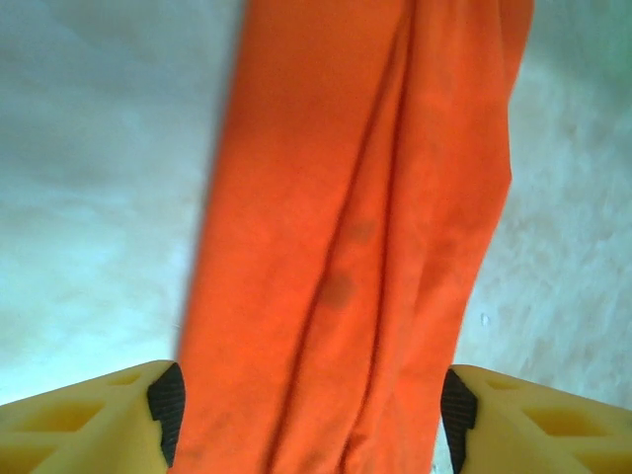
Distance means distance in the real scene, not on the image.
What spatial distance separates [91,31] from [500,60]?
19.5 cm

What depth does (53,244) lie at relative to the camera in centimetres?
13.8

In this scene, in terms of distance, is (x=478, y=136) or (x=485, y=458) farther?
(x=478, y=136)

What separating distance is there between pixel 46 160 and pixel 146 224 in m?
0.039

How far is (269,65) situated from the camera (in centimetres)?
16.0

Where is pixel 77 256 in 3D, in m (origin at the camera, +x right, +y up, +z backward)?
(-0.086, -0.006, -0.142)

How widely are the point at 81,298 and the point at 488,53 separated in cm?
22.6

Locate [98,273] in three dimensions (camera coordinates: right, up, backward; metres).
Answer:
(-0.080, -0.012, -0.147)

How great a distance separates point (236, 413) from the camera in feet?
0.598

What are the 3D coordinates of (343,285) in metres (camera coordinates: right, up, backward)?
(0.017, -0.023, -0.193)

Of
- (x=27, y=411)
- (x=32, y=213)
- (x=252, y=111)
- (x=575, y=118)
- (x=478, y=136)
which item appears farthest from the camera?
(x=575, y=118)

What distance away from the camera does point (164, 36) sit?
0.143 meters

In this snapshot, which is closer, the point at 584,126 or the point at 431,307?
the point at 431,307

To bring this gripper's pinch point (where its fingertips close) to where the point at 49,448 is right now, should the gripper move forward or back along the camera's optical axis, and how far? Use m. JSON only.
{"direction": "back", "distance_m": 0.036}

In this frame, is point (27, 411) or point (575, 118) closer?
point (27, 411)

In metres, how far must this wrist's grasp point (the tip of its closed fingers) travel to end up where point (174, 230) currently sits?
0.093

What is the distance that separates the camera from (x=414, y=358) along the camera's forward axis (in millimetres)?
233

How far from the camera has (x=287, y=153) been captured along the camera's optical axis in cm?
17.1

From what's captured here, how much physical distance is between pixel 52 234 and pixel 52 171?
22 millimetres

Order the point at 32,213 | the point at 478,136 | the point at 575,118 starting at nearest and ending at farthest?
the point at 32,213
the point at 478,136
the point at 575,118

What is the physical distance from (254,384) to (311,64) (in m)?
0.148

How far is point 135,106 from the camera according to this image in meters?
0.143

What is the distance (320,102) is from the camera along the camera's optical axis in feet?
0.574

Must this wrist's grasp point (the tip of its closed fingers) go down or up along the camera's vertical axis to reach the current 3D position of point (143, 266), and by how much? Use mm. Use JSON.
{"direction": "up", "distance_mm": 24}

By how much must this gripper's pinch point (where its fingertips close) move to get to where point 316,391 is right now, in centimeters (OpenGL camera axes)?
(0.3, -4.3, -10.5)

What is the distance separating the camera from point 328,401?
0.202 metres

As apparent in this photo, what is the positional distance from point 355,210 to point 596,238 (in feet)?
0.859
